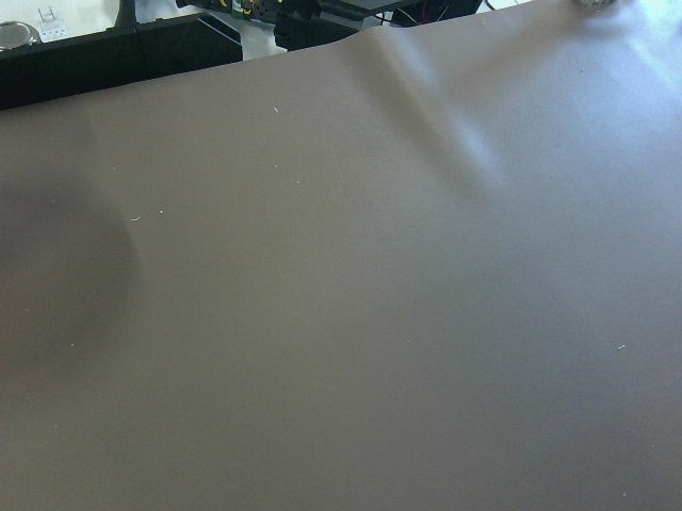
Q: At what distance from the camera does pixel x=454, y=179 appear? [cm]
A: 52.8cm.
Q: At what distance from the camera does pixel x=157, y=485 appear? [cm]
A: 36.2cm.
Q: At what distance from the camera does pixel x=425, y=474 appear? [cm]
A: 39.4cm.
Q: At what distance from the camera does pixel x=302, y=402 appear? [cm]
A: 40.3cm.
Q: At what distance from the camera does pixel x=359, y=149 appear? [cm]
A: 52.6cm.
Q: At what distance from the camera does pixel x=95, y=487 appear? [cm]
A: 35.5cm.
